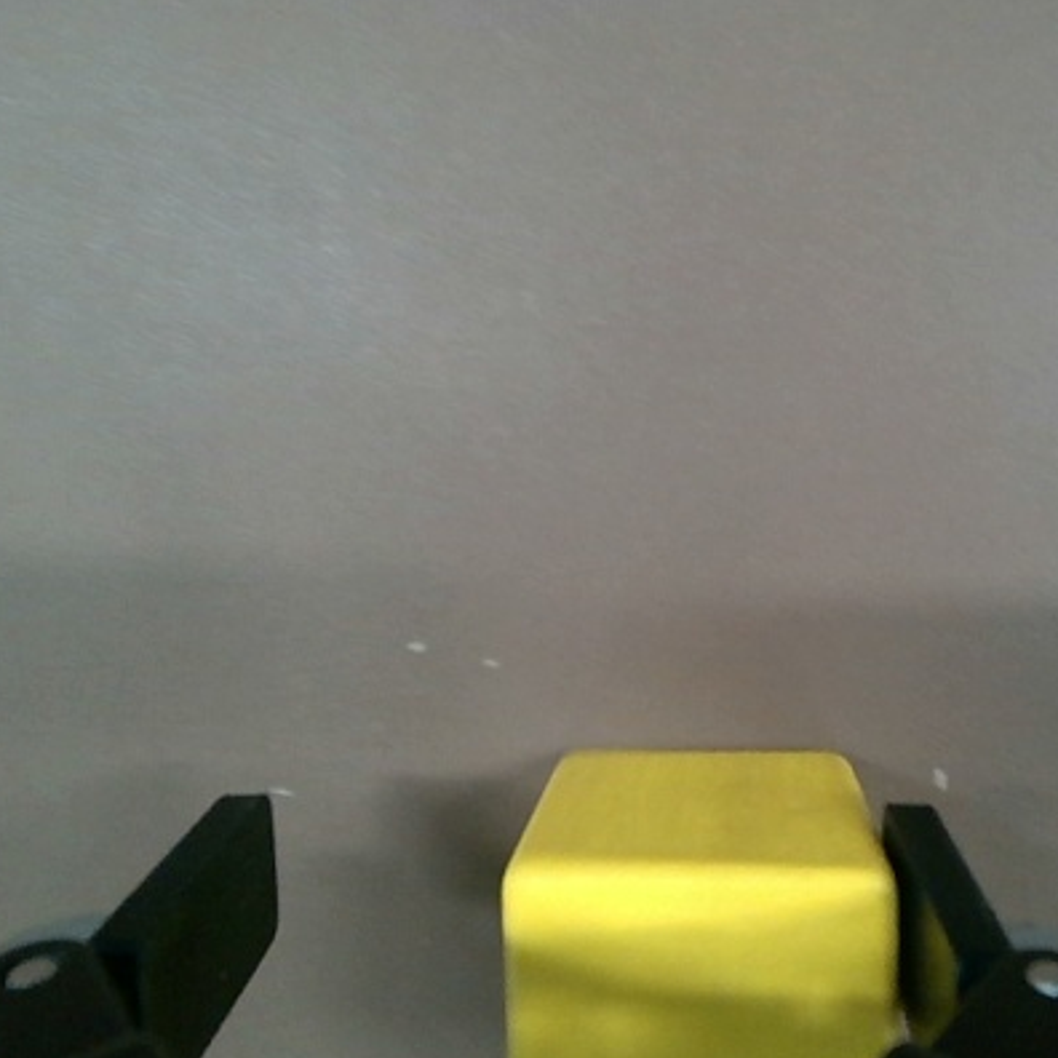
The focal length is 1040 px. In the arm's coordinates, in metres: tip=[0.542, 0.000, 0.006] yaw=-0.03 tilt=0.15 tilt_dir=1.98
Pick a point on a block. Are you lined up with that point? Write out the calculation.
Block: at (698, 904)
Spot straight below the gripper: (587, 829)
Gap right in the picture ≈ 0.018 m
Gap up in the picture ≈ 0.005 m (as if seen from straight overhead; perspective puts the point's pixel below the landing spot)
Picture right, in the arm's axes = (cos(yaw), sin(yaw)) = (cos(-0.03), sin(-0.03)) = (1.000, -0.030)
Picture up, in the arm's axes = (-sin(yaw), cos(yaw)) = (0.030, 1.000)
Move = gap right × picture right + gap up × picture up = 0.018 × (1.000, -0.030) + 0.005 × (0.030, 1.000) = (0.018, 0.004) m
Target = tip + move = (0.542, 0.000) + (0.018, 0.004) = (0.560, 0.004) m
Length of the move = √(0.018² + 0.004²) = 0.018 m
Lined up (within 0.02 m)? 0.018 < 0.02, so yes
